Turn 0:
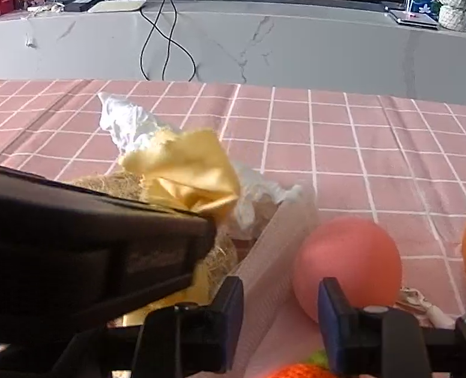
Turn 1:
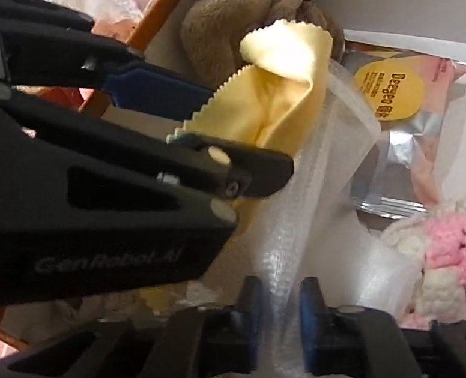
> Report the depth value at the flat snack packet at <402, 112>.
approx. 9.1 inches
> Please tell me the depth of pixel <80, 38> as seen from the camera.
approx. 6.1 inches
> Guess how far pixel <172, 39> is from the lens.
approx. 8.4 inches
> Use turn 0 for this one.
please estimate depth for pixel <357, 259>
approx. 7.1 inches
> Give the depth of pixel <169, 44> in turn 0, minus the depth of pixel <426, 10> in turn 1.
45.4 inches
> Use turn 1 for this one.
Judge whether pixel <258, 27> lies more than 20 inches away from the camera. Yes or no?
no
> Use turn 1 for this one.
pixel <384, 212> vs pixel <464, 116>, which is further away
pixel <464, 116>
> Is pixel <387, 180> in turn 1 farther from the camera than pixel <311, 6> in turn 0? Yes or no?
no
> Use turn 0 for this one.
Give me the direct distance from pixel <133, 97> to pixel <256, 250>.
approx. 12.5 inches
